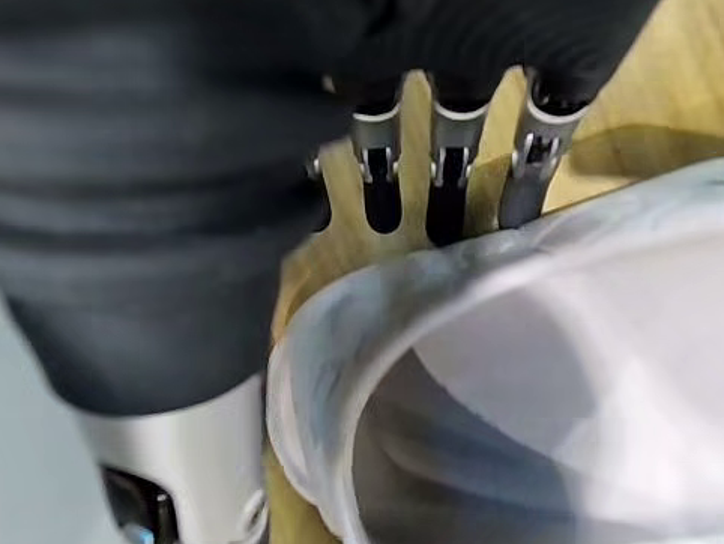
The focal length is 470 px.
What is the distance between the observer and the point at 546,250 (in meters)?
0.115

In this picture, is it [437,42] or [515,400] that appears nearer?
[437,42]

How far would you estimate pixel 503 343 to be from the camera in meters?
0.131

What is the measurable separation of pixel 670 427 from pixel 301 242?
0.122 meters

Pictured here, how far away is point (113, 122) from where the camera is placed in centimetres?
4.2

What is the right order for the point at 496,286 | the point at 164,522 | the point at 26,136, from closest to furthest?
the point at 26,136, the point at 164,522, the point at 496,286

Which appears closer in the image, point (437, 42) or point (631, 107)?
point (437, 42)

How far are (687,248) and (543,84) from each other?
0.062 metres

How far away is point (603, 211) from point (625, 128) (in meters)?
0.028

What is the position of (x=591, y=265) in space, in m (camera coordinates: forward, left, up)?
(0.118, -0.056, 0.001)

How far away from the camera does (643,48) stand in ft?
0.404

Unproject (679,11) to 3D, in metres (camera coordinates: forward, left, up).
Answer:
(0.118, -0.074, 0.060)

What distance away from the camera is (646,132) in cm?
12.9

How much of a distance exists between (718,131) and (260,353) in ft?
0.419

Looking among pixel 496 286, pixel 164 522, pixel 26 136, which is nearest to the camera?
pixel 26 136

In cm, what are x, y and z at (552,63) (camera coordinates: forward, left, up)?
(7.1, -2.7, 2.9)

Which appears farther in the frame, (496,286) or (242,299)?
(496,286)

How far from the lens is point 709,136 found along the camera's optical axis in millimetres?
124

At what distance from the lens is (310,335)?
13.4cm

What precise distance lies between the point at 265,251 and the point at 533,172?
8.7cm

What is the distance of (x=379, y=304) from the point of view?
12.1 centimetres

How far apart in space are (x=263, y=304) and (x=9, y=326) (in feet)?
0.402

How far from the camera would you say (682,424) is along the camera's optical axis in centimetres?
12.5
